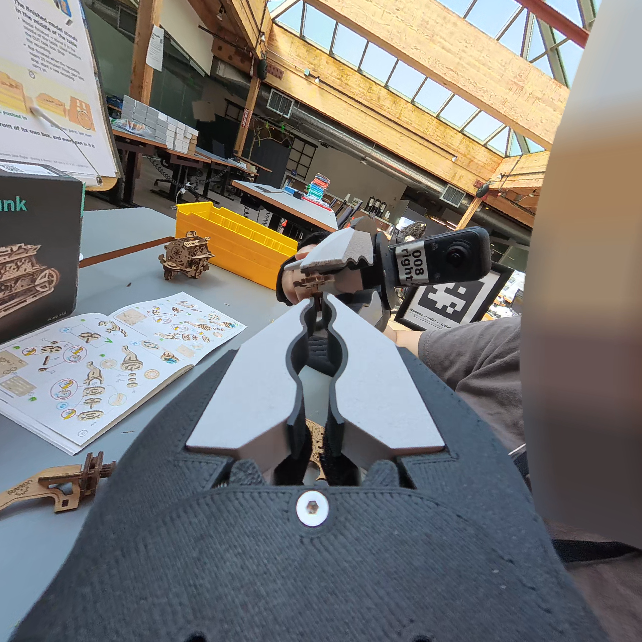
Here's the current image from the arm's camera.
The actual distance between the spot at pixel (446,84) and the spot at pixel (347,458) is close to 4.823 m.
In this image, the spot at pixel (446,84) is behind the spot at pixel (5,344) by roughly 3.232 m.
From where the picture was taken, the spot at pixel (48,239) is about 0.274 m away.
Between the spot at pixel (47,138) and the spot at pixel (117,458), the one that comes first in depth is the spot at pixel (117,458).
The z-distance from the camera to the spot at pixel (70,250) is 0.304 m.
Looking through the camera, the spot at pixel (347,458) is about 0.305 m away.
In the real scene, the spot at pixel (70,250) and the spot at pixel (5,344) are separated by 0.113 m, point to point.
